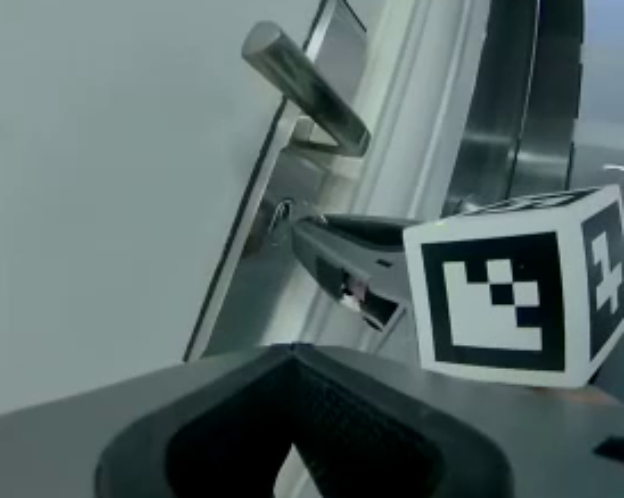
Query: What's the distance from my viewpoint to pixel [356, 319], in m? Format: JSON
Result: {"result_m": 0.347}
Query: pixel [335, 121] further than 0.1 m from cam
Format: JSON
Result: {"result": true}
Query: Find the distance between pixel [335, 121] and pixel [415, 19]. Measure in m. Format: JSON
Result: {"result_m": 0.216}
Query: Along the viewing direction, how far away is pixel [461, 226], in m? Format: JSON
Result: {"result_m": 0.124}
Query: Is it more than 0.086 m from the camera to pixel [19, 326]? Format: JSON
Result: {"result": true}
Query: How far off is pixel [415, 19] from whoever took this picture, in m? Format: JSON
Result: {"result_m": 0.306}
